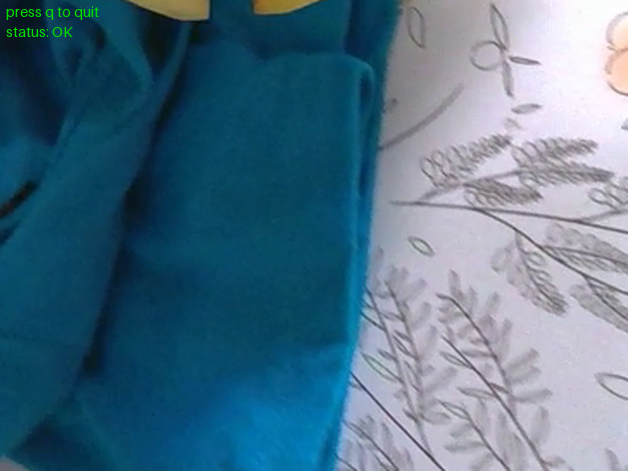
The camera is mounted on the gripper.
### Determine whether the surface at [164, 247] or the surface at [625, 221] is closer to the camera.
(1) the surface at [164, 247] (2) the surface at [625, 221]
(2)

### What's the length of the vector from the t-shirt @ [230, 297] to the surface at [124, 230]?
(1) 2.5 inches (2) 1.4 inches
(2)

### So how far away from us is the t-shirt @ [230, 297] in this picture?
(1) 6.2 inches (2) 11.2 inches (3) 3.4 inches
(1)

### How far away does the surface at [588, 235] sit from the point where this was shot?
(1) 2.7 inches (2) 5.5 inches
(2)

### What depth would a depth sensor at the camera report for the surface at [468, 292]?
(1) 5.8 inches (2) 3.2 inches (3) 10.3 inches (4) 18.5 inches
(1)

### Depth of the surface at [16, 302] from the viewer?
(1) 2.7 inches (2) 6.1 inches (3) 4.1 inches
(2)

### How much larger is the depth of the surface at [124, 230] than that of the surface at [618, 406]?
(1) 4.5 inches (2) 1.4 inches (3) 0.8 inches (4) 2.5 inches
(2)

